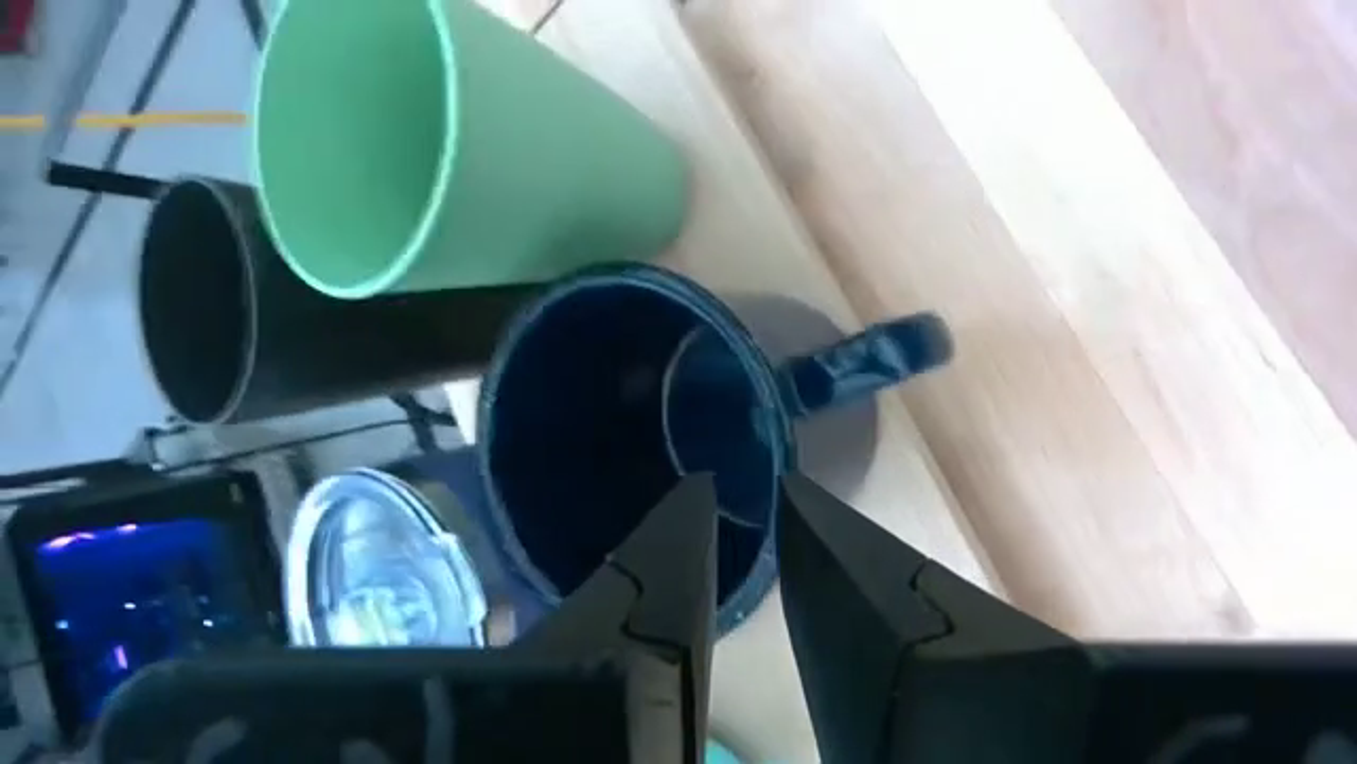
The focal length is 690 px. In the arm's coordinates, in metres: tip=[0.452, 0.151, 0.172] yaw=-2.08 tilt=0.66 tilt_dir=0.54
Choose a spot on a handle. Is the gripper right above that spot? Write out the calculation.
Handle: at (874, 359)
Spot straight below the gripper: (971, 426)
Offset right in the image ~ 0.001 m
Offset up in the image ~ 0.025 m
Image right, in the arm's axes = (cos(yaw), sin(yaw)) = (cos(-2.08), sin(-2.08)) = (-0.487, -0.873)
Image up, in the arm's axes = (-sin(yaw), cos(yaw)) = (0.873, -0.487)
Move = offset right * image right + offset up * image up = 0.001 * (-0.487, -0.873) + 0.025 * (0.873, -0.487) = (0.021, -0.013) m
Goal = tip + move = (0.452, 0.151) + (0.021, -0.013) = (0.473, 0.138) m
Distance to move = sqrt(0.021**2 + (-0.013)**2) = 0.025 m
Lined up (within 0.02 m)? 0.025 >= 0.02, so no
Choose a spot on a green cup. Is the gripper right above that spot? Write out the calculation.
Green cup: at (463, 168)
Spot straight below the gripper: (971, 426)
Offset right in the image ~ -0.078 m
Offset up in the image ~ 0.069 m
Image right, in the arm's axes = (cos(yaw), sin(yaw)) = (cos(-2.08), sin(-2.08)) = (-0.487, -0.873)
Image up, in the arm's axes = (-sin(yaw), cos(yaw)) = (0.873, -0.487)
Move = offset right * image right + offset up * image up = -0.078 * (-0.487, -0.873) + 0.069 * (0.873, -0.487) = (0.098, 0.034) m
Goal = tip + move = (0.452, 0.151) + (0.098, 0.034) = (0.550, 0.185) m
Distance to move = sqrt(0.098**2 + 0.034**2) = 0.104 m
Lined up (within 0.02 m)? 0.104 >= 0.02, so no
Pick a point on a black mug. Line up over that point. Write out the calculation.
Black mug: at (266, 349)
Spot straight below the gripper: (971, 426)
Offset right in the image ~ -0.154 m
Offset up in the image ~ 0.029 m
Image right, in the arm's axes = (cos(yaw), sin(yaw)) = (cos(-2.08), sin(-2.08)) = (-0.487, -0.873)
Image up, in the arm's axes = (-sin(yaw), cos(yaw)) = (0.873, -0.487)
Move = offset right * image right + offset up * image up = -0.154 * (-0.487, -0.873) + 0.029 * (0.873, -0.487) = (0.100, 0.120) m
Goal = tip + move = (0.452, 0.151) + (0.100, 0.120) = (0.552, 0.271) m
Distance to move = sqrt(0.100**2 + 0.120**2) = 0.156 m
Lined up before the move (within 0.02 m)? 0.156 >= 0.02, so no
